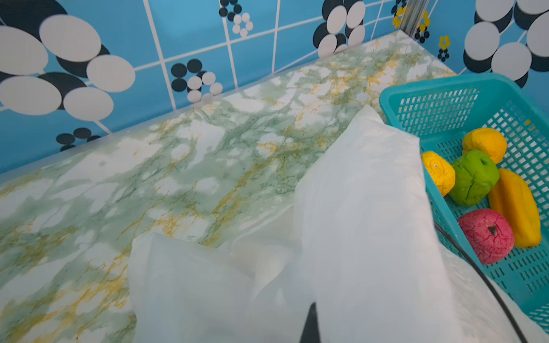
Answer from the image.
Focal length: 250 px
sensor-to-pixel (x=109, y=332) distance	31.1 cm
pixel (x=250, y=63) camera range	51.0 cm
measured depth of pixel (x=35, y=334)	31.6 cm
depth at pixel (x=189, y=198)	38.9 cm
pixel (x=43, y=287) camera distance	33.9 cm
